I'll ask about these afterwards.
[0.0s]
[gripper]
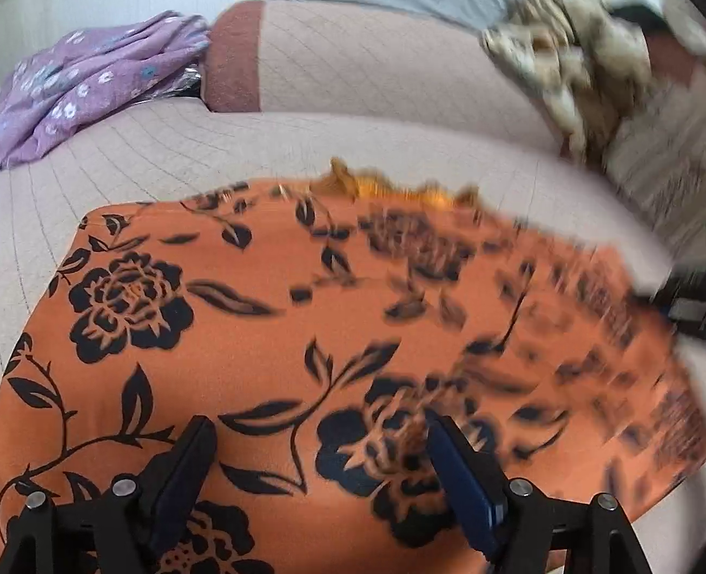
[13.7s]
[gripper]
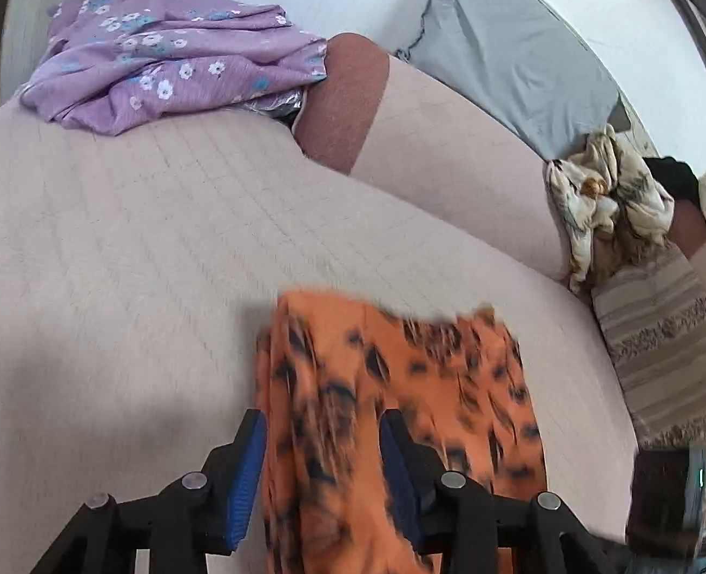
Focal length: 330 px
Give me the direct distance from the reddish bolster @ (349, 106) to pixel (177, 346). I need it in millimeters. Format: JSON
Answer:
{"value_mm": 450}
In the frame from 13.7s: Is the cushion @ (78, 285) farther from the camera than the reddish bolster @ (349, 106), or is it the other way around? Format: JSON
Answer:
{"value": "reddish bolster"}
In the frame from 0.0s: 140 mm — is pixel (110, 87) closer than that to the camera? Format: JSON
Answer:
{"value": false}
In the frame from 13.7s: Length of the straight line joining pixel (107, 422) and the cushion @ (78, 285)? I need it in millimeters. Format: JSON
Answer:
{"value_mm": 104}
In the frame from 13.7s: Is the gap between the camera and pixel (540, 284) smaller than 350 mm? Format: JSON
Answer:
{"value": false}
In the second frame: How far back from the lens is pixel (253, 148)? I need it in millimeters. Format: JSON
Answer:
{"value_mm": 401}
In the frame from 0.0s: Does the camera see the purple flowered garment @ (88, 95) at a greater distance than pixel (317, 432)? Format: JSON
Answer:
{"value": true}
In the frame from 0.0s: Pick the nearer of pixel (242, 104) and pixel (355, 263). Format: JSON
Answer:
{"value": "pixel (355, 263)"}
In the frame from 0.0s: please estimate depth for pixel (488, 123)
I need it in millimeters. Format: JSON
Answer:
{"value_mm": 552}
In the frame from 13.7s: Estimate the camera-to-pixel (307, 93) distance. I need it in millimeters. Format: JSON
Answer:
{"value_mm": 489}
